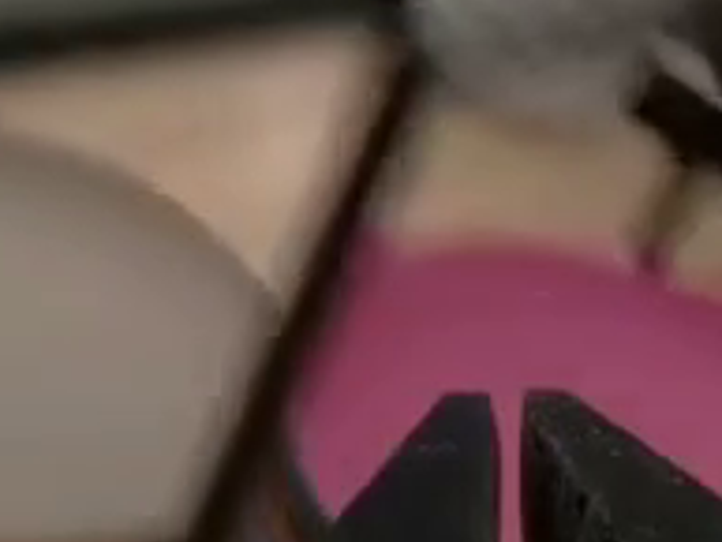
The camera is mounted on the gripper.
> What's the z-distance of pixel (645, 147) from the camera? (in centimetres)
~68 centimetres
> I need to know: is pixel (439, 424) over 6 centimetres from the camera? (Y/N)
Y
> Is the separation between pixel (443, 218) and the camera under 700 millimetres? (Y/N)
Y
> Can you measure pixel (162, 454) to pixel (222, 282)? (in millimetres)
~78 millimetres
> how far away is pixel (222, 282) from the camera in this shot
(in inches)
~15 inches
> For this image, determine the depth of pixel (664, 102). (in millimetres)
~755 millimetres
